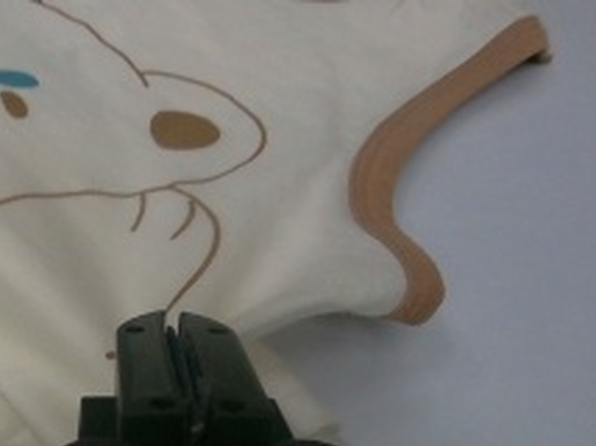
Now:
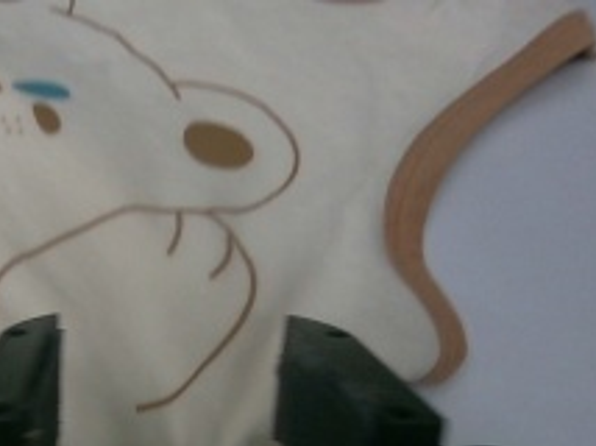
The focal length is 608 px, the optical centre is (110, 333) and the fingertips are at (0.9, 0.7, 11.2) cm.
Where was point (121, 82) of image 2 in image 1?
[89, 70]
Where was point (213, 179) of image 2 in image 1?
[178, 159]
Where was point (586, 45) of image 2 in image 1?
[538, 50]
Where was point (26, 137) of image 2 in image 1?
out of view
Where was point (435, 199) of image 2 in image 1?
[400, 176]
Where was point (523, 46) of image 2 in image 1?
[479, 48]
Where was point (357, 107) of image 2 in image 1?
[323, 92]
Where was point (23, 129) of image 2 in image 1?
out of view
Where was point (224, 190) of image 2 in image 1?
[190, 167]
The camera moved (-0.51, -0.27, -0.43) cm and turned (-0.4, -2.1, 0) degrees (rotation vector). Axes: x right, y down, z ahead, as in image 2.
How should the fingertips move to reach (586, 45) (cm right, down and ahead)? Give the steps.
Match in image 1: (538, 50)
Lens distortion: too large to triangulate
Depth ≈ 18.2 cm
Right of the camera ≈ 14.4 cm
Down from the camera ≈ -8.7 cm
Offset = (right, down, depth) - fingertips = (14.4, -8.7, 18.2) - (0.9, 0.7, 11.2) = (13.5, -9.4, 7.0) cm
Between the fingers? no
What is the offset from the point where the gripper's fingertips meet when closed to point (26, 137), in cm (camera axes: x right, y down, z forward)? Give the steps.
Match in image 1: out of view, so can't triangulate
Depth ≈ 17.1 cm
Right of the camera = (x - centre x) × depth / focal length = (26 - 110) × 17.1 / 608 = -2.4 cm
Down from the camera = (y - centre y) × depth / focal length = (137 - 333) × 17.1 / 608 = -5.5 cm
Offset = (right, down, depth) - fingertips = (-2.4, -5.5, 17.1) - (0.9, 0.7, 11.2) = (-3.3, -6.2, 5.9) cm
Between the fingers? no
